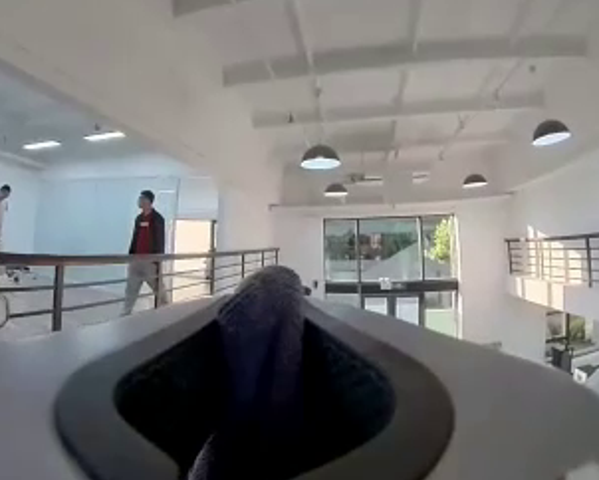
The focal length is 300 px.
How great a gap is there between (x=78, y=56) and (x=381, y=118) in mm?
4586

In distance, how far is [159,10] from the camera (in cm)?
229.0

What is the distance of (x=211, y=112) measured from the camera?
3.769 meters

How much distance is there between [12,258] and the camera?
1.437m

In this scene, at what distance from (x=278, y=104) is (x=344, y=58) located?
159.1 centimetres

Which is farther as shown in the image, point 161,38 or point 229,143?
point 229,143

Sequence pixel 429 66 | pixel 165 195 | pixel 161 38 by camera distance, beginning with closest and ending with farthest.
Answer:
pixel 161 38 < pixel 429 66 < pixel 165 195

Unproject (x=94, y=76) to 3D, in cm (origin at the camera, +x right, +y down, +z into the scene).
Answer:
(-160.0, -119.6, 176.6)

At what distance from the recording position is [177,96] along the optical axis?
116.61 inches

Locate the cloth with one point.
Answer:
(242, 433)

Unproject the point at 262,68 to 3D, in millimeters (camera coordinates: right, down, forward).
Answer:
(-491, -2409, 3759)

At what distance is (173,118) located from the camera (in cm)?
295.4

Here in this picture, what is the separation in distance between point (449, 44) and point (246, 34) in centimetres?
272.2

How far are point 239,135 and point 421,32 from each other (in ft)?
10.704

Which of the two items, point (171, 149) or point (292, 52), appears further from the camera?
point (292, 52)

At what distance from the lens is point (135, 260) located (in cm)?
260.6

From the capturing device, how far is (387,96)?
4.545 m

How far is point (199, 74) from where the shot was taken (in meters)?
3.309
